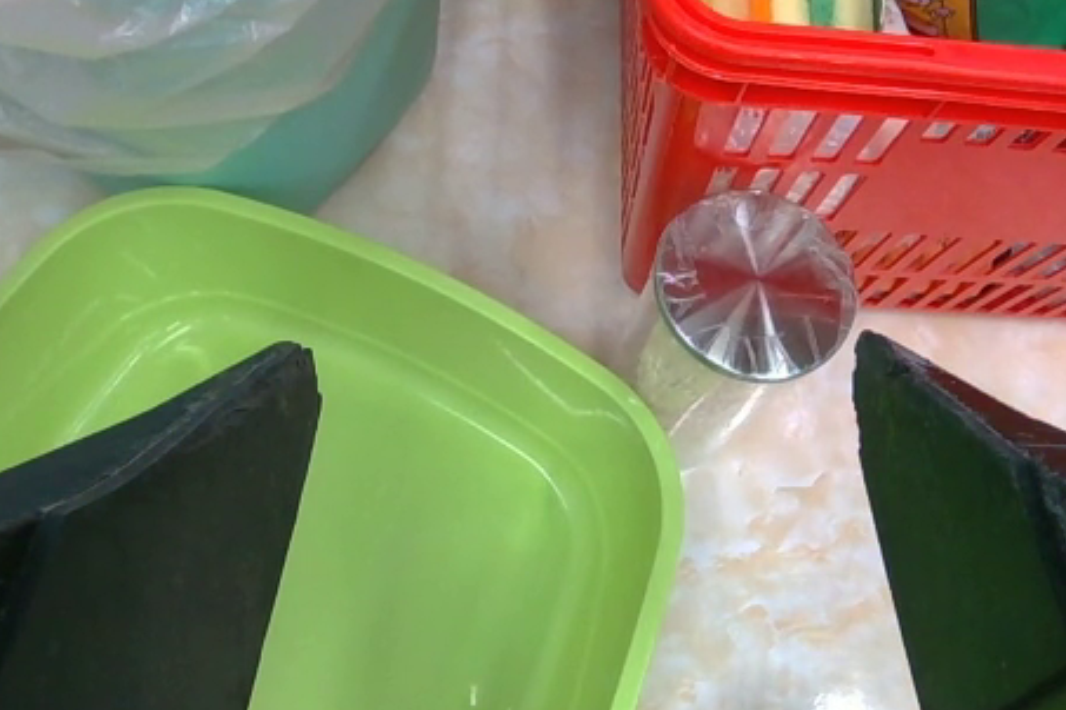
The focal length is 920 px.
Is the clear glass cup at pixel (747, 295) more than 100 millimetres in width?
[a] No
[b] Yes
a
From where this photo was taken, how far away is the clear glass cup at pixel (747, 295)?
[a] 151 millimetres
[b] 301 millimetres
b
